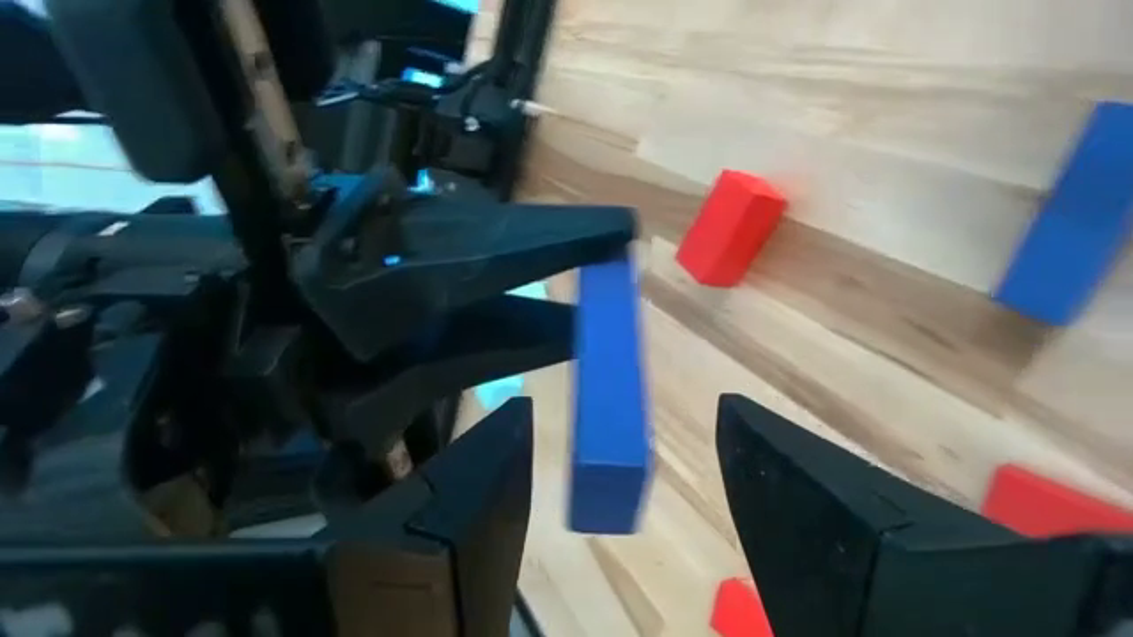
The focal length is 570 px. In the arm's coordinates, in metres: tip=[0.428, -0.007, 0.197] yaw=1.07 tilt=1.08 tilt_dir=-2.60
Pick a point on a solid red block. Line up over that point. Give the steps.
Solid red block: pixel (1032, 505)
Going straight down, the gripper lands at: (1057, 400)
Gap right in the picture ≈ -0.005 m
Gap up in the picture ≈ -0.038 m
Picture right, in the arm's axes = (cos(yaw), sin(yaw)) = (cos(1.07), sin(1.07)) = (0.480, 0.877)
Picture up, in the arm's axes = (-sin(yaw), cos(yaw)) = (-0.877, 0.480)
Move = gap right × picture right + gap up × picture up = -0.005 × (0.480, 0.877) + (-0.038) × (-0.877, 0.480) = (0.031, -0.023) m
Goal = tip + move = (0.428, -0.007) + (0.031, -0.023) = (0.459, -0.030) m
Distance to move = √(0.031² + (-0.023)²) = 0.039 m
Lined up before moving (within 0.02 m)? 0.039 ≥ 0.02, so no
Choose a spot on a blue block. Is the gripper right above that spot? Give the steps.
Blue block: pixel (611, 462)
Going straight down, the gripper lands at: (1057, 400)
Gap right in the picture ≈ -0.003 m
Gap up in the picture ≈ -0.010 m
Picture right, in the arm's axes = (cos(yaw), sin(yaw)) = (cos(1.07), sin(1.07)) = (0.480, 0.877)
Picture up, in the arm's axes = (-sin(yaw), cos(yaw)) = (-0.877, 0.480)
Move = gap right × picture right + gap up × picture up = -0.003 × (0.480, 0.877) + (-0.010) × (-0.877, 0.480) = (0.007, -0.007) m
Goal = tip + move = (0.428, -0.007) + (0.007, -0.007) = (0.435, -0.014) m
Distance to move = √(0.007² + (-0.007)²) = 0.010 m
Lined up (within 0.02 m)? 0.010 < 0.02, so yes
